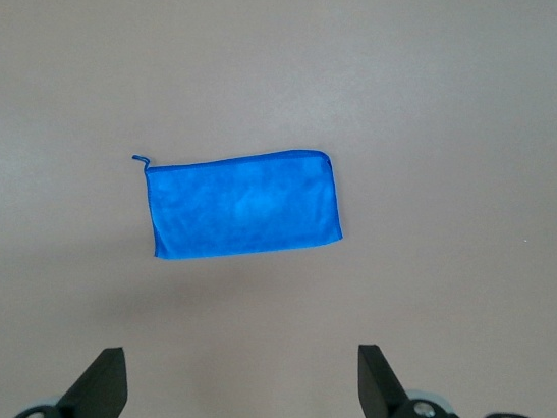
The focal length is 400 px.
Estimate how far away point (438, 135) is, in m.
0.607
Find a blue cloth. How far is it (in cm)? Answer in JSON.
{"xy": [269, 202], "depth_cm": 62.3}
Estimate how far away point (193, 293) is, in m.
0.647
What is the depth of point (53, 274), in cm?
64.4
